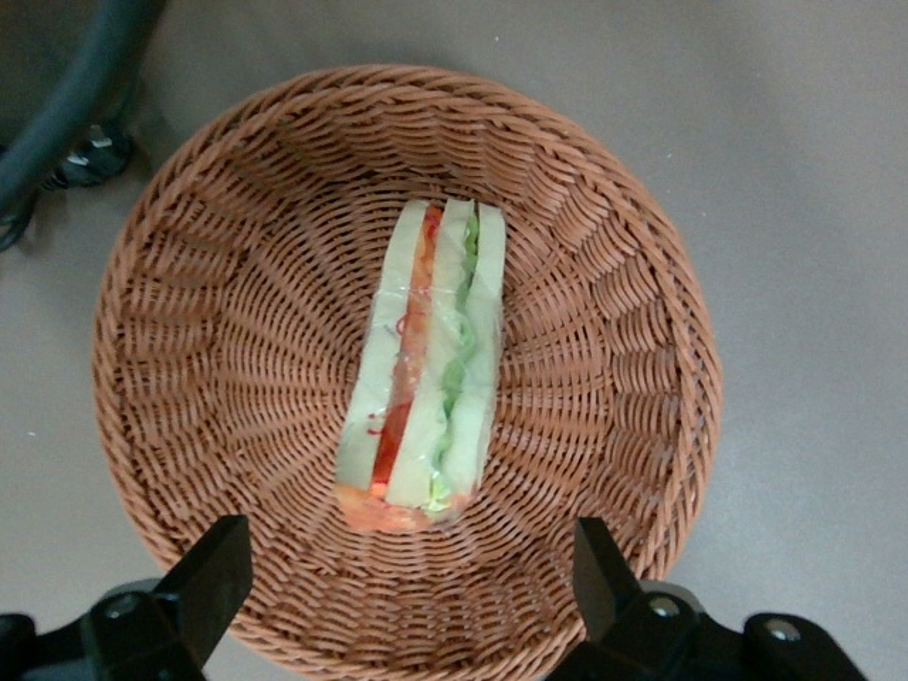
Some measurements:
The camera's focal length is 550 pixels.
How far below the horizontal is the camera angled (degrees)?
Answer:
Approximately 78 degrees.
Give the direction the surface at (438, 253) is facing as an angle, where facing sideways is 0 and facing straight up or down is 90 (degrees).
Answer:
Approximately 40 degrees.
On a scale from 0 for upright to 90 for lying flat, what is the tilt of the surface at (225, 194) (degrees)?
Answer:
Approximately 28 degrees.
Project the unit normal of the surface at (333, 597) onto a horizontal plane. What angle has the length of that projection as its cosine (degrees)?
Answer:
Approximately 31 degrees.
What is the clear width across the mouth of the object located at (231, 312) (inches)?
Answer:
Approximately 10.7 inches.
